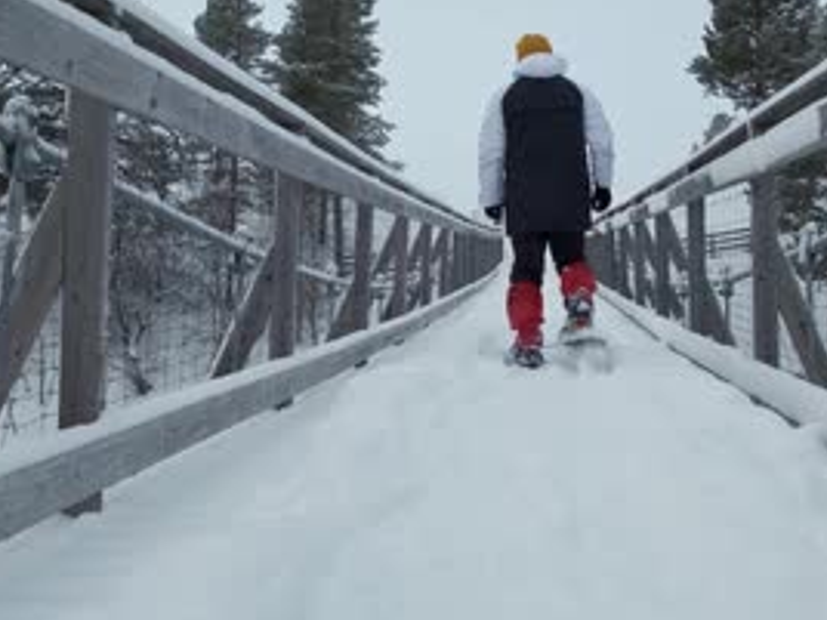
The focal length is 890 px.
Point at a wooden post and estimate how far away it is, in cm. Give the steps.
Pixel: (84, 266)
Edge pixels: (78, 513), (87, 94)
Apparent size = √((87 − 78)² + (513 − 94)²) = 419 px
Physical size ≈ 116.1 cm
Depth = focal length × physical size / apparent size = 890 × 116.1 / 419 = 246.6 cm
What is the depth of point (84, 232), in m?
2.454
